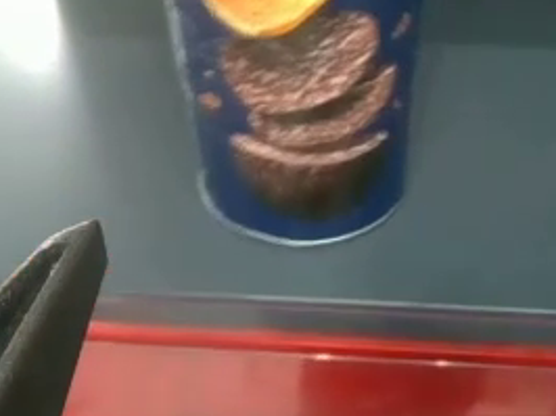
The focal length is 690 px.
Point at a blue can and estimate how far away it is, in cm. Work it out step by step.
Location: (297, 90)
Opposite edges: (182, 75), (412, 75)
Size in pixels = 412 - 182 = 230 px
Physical size ≈ 6.1 cm
Depth = focal length × physical size / size in pixels = 690 × 6.1 / 230 = 18.3 cm
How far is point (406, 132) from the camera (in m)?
0.196
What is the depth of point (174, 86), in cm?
26.2
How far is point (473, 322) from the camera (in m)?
0.186
